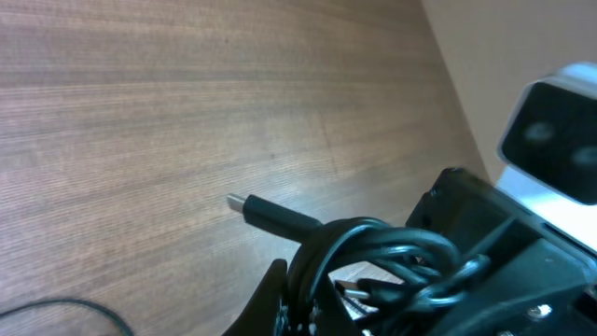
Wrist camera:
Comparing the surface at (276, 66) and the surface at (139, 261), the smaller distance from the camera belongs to the surface at (139, 261).
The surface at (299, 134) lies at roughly 392 mm from the camera.
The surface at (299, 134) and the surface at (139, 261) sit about 230 mm from each other.
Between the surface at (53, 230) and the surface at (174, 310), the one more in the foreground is the surface at (53, 230).
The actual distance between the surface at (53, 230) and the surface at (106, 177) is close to 53 mm.
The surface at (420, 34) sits 679 mm from the camera.
